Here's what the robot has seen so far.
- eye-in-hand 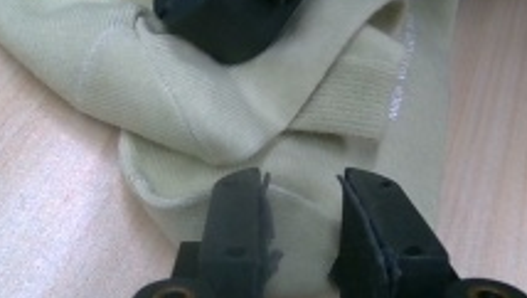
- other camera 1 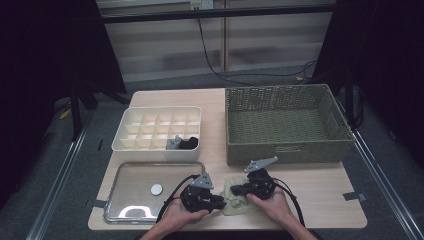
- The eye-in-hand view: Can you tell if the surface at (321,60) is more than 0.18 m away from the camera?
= no
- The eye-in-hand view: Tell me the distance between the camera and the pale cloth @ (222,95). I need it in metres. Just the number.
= 0.100
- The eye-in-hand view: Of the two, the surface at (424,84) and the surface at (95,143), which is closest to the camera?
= surface at (95,143)
